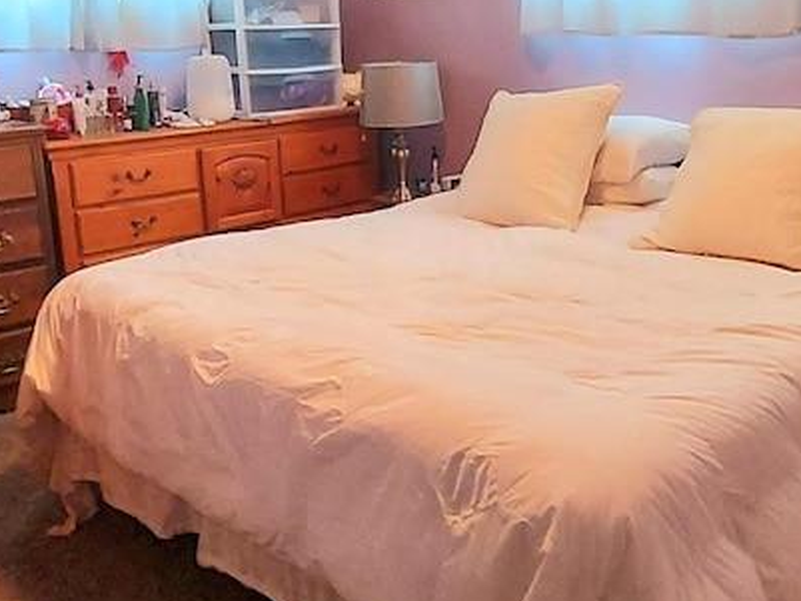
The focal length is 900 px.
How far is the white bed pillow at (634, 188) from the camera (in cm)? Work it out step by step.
Opposite edges: (587, 200), (674, 181)
Real size ≈ 28.2 cm
Apparent size = √((674 − 587)² + (200 − 181)²) = 89 px
Depth = focal length × real size / apparent size = 900 × 28.2 / 89 = 285.2 cm
